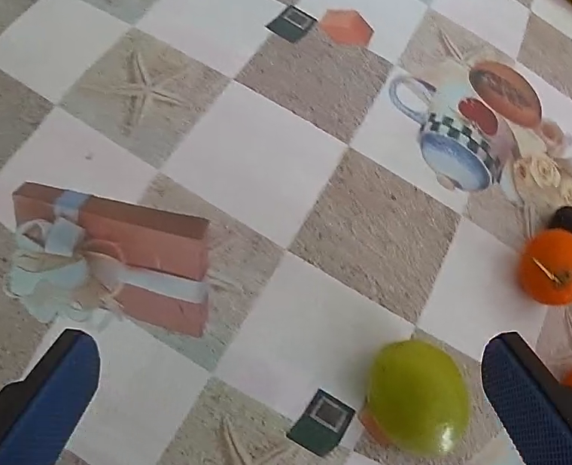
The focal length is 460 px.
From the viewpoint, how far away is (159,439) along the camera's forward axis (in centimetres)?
16.9

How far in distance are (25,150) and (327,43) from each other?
6.61 inches

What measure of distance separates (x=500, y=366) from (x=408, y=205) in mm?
126

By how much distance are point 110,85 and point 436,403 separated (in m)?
0.205

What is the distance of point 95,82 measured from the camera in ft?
0.691

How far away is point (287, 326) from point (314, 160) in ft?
0.257

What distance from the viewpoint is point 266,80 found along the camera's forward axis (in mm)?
226

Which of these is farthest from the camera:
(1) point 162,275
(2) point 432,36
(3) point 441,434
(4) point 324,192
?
(2) point 432,36

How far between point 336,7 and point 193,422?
0.232m

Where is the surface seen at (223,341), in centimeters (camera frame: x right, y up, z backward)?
(-2.5, -4.5, -18.5)

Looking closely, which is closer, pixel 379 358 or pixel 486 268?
pixel 379 358

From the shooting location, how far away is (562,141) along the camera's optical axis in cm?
24.6

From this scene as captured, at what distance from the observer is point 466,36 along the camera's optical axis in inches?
10.15

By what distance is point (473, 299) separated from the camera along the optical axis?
0.682ft

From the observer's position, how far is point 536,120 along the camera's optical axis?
9.75 inches

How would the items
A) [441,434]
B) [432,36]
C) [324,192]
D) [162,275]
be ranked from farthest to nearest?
[432,36] > [324,192] > [162,275] > [441,434]

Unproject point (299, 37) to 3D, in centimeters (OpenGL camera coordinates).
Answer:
(0.7, 10.6, -23.7)

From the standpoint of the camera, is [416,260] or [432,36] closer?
[416,260]

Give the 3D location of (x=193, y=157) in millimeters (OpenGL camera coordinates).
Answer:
(-42, 34, -207)

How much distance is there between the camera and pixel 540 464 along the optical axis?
7.7 centimetres

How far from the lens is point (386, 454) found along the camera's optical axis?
18.0 cm

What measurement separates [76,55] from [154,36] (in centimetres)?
4.4

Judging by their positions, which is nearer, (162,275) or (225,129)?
(162,275)
